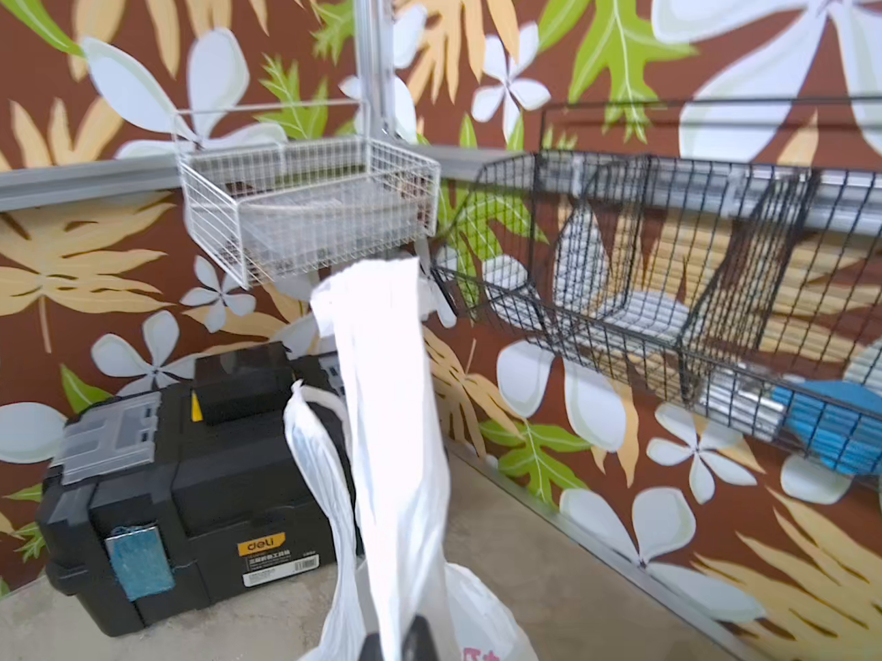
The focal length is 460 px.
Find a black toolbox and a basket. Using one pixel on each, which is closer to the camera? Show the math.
Black toolbox: at (181, 516), depth ≈ 44.5 cm
Basket: at (331, 214), depth ≈ 49.2 cm
Depths: 44.5 < 49.2
Answer: black toolbox
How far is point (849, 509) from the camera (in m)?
0.374
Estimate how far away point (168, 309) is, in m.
0.586
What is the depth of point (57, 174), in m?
0.443
